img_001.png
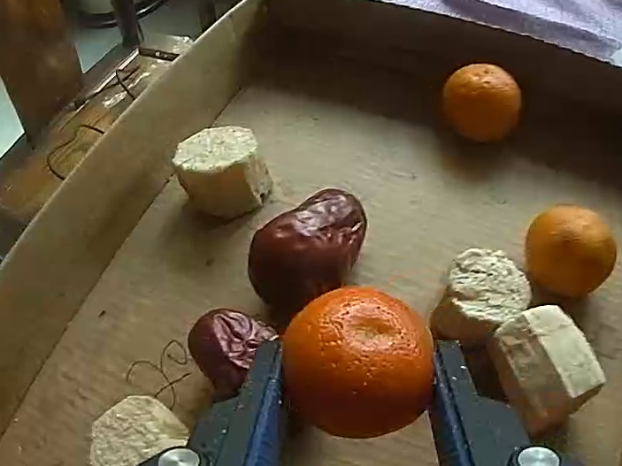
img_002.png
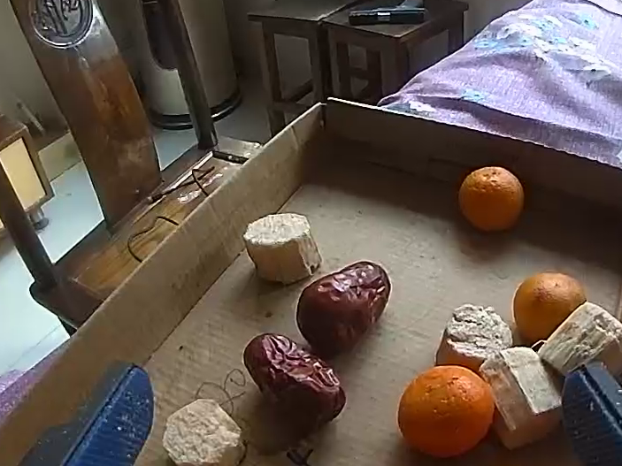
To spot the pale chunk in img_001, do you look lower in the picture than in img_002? yes
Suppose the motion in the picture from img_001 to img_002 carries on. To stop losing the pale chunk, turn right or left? left
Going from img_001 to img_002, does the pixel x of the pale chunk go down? yes
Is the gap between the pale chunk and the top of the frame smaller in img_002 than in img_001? yes
